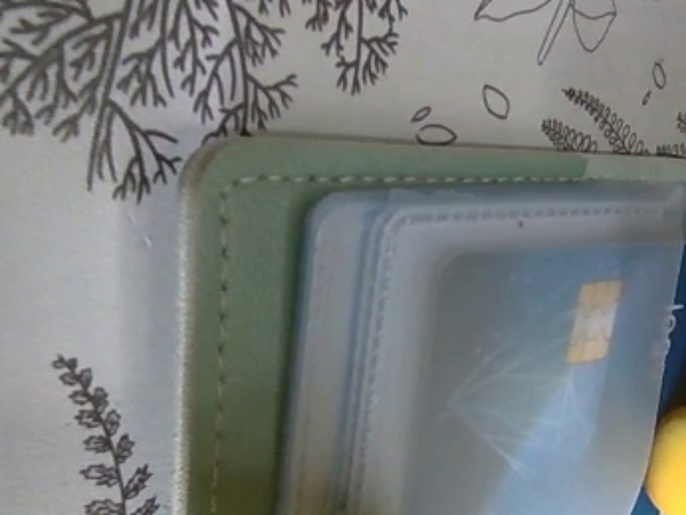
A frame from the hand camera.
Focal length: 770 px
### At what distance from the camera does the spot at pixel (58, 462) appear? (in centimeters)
7.3

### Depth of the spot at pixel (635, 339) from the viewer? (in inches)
4.4

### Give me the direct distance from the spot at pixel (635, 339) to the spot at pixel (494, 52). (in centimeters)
4.7

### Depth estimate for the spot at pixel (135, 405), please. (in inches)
3.0

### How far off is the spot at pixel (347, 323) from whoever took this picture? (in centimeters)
8.1

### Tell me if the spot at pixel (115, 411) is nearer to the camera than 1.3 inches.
No

